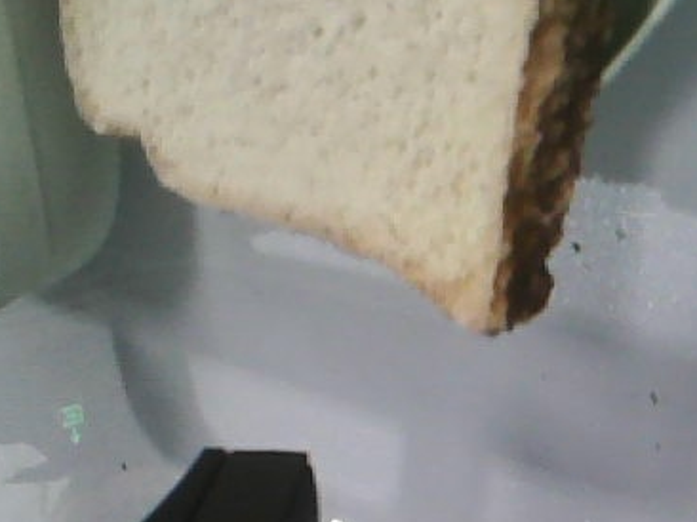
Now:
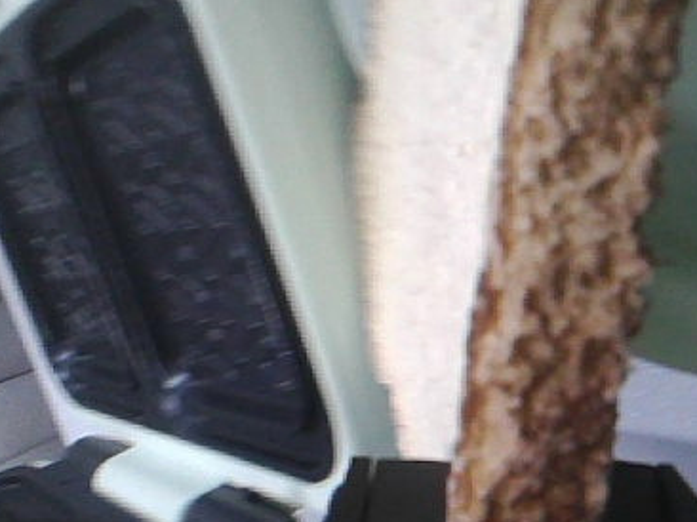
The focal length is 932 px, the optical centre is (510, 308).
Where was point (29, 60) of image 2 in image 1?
out of view
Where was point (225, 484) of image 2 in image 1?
out of view
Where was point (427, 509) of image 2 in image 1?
on the gripper
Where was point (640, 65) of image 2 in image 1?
moved
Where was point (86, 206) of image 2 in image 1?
out of view
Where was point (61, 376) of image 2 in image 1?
out of view
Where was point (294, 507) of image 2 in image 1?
out of view
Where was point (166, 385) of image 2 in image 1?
out of view
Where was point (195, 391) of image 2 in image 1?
out of view
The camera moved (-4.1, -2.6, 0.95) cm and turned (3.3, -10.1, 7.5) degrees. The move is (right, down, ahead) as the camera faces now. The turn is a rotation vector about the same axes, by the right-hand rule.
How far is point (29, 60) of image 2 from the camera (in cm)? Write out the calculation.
In image 1: out of view, so can't triangulate
Depth: about 28.7 cm
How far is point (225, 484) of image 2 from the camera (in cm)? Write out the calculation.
In image 1: out of view, so can't triangulate
Depth: about 28.0 cm
